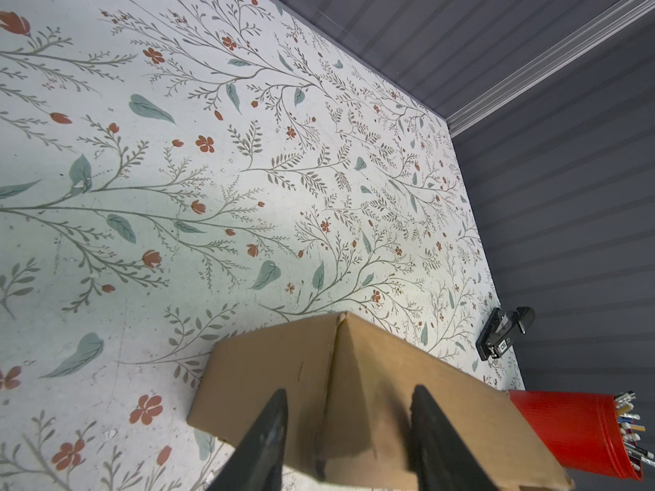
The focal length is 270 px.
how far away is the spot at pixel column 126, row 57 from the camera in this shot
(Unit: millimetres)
Maybe 237 mm.
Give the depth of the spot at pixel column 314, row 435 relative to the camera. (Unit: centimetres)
8.1 cm from the camera.
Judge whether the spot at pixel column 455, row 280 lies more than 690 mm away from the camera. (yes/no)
no
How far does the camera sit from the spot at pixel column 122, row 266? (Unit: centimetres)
Depth: 19.6 cm.
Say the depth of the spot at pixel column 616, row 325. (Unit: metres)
0.494 m or so.
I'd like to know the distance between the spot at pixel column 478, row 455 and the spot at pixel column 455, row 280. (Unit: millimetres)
Just about 425 mm.
